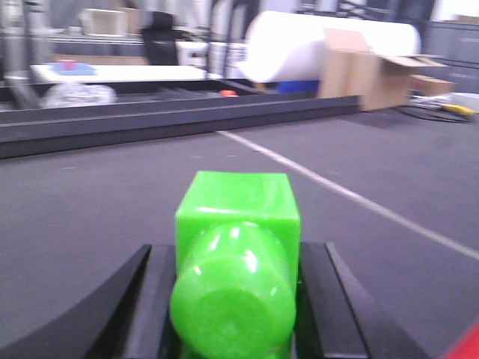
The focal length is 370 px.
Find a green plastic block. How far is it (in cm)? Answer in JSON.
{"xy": [233, 312], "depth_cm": 8.7}
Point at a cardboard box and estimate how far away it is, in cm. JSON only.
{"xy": [355, 71], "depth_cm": 169.5}
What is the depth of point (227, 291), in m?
0.087
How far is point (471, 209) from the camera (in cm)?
82.9
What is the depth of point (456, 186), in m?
0.937
